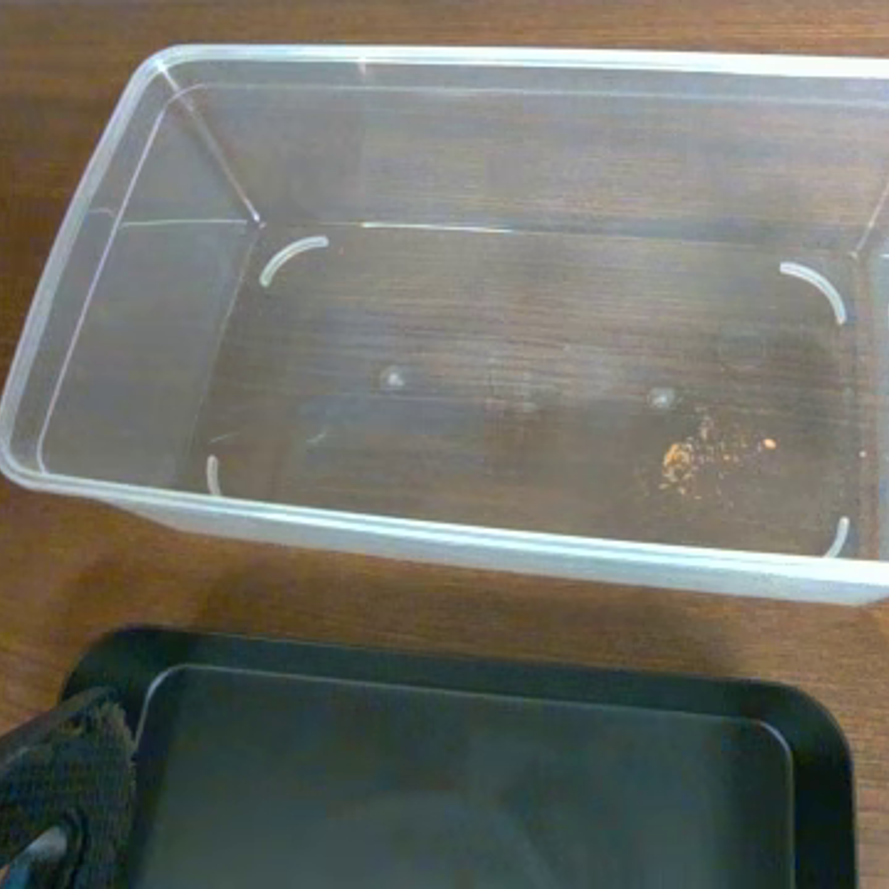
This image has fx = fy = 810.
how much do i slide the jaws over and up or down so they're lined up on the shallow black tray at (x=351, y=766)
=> 66 mm left, 169 mm down
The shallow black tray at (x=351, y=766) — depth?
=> around 301 mm
